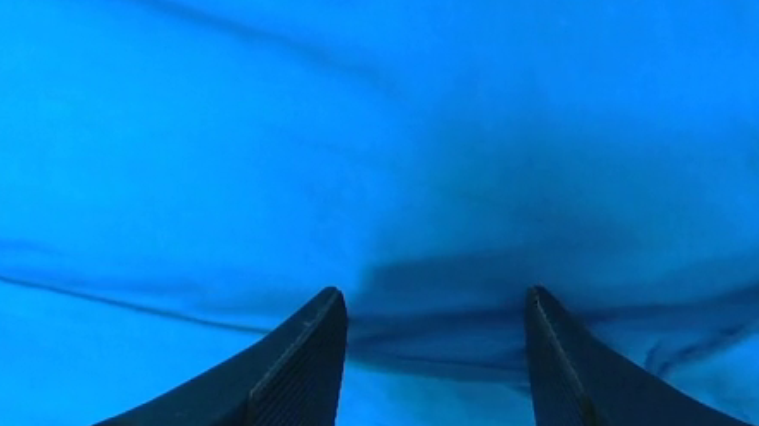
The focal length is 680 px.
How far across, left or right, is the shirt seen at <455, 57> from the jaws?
right: 0.6 cm

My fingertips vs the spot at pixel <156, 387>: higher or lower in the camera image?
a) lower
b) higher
b) higher

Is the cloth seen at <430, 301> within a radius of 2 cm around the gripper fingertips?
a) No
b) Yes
b) Yes

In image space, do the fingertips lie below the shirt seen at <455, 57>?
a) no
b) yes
b) yes

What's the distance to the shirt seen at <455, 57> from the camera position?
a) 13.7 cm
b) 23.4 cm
a) 13.7 cm

